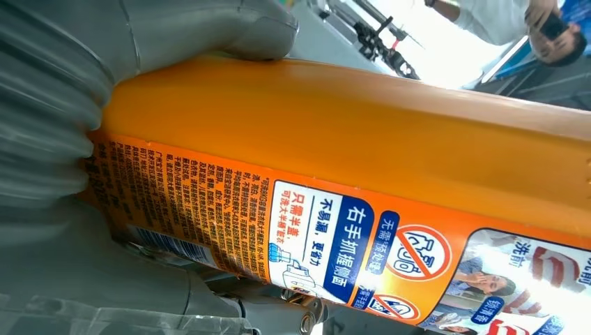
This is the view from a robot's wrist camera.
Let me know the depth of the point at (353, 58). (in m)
1.34
